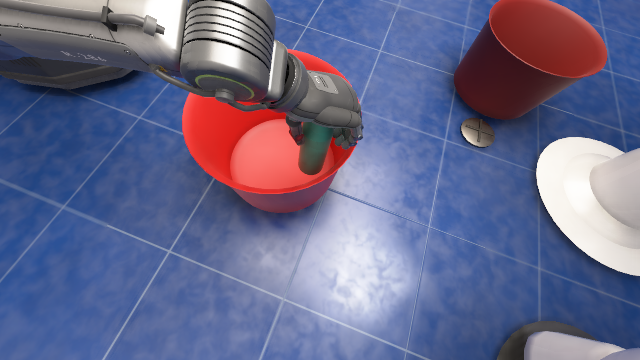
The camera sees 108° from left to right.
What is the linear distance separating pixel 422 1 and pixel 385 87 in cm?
58.8

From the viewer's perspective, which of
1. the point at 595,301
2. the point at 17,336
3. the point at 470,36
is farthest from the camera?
the point at 470,36

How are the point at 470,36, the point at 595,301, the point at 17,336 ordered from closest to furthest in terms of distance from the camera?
the point at 17,336 → the point at 595,301 → the point at 470,36

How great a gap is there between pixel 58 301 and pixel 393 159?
94.5cm

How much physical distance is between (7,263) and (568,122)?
1771mm

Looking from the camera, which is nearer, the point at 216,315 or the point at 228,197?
the point at 216,315

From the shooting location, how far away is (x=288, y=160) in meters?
0.721

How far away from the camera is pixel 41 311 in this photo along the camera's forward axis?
1.756 feet

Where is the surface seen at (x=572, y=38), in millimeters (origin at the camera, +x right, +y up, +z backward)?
(823, 461, -759)

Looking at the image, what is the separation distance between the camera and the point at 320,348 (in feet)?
1.798

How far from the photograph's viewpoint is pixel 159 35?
175mm

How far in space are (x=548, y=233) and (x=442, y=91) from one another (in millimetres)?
575

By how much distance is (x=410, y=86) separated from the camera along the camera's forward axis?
883 mm

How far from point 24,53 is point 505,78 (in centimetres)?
97.9

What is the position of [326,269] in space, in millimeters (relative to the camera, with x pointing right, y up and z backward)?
(17, -236, -615)

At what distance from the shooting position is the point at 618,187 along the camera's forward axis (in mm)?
639

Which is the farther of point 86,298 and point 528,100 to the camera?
point 528,100

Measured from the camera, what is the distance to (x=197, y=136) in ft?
1.609

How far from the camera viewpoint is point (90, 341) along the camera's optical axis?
521 mm

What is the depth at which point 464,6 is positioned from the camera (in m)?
1.102

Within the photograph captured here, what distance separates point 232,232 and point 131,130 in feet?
1.539

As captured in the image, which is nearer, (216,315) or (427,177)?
(216,315)

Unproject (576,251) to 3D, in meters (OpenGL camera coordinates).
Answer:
(0.755, -0.210, -0.685)
